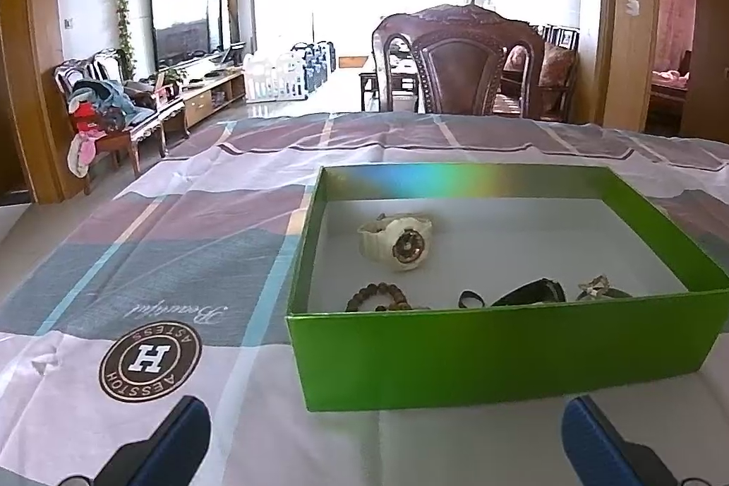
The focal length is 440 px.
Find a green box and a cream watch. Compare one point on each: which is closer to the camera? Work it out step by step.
Green box: at (366, 361), depth: about 21.8 cm
Cream watch: at (397, 243), depth: about 34.1 cm
Comparison: 21.8 < 34.1
Closer: green box
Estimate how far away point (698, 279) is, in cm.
25.4
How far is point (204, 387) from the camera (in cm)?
25.5
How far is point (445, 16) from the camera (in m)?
0.970
